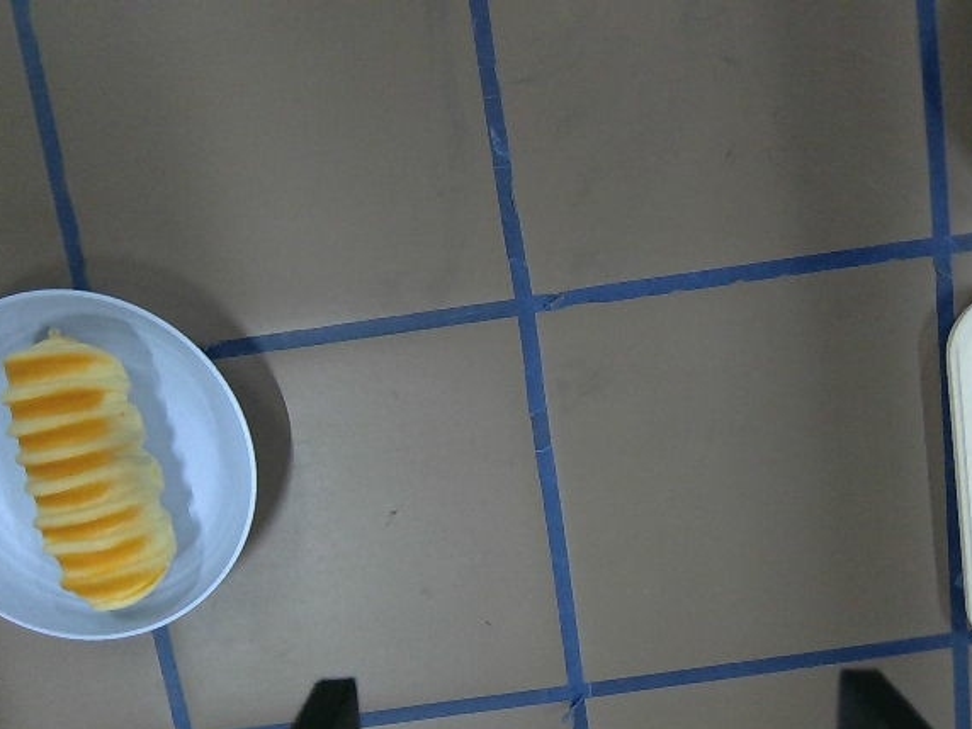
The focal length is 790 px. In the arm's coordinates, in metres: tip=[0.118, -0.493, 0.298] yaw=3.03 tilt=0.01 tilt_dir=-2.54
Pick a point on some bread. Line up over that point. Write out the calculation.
Bread: at (87, 474)
Where the gripper would land: (554, 450)
Offset right in the image: about -0.250 m
Offset up in the image: about 0.000 m
Image right, in the arm's axes = (cos(yaw), sin(yaw)) = (cos(3.03), sin(3.03)) = (-0.994, 0.111)
Image up, in the arm's axes = (-sin(yaw), cos(yaw)) = (-0.111, -0.994)
Move = offset right * image right + offset up * image up = -0.250 * (-0.994, 0.111) + 0.000 * (-0.111, -0.994) = (0.248, -0.028) m
New position = tip + move = (0.118, -0.493) + (0.248, -0.028) = (0.366, -0.521) m
Length of the move = sqrt(0.248^2 + (-0.028)^2) = 0.250 m
Lined up already (within 0.02 m)? 0.250 >= 0.02, so no
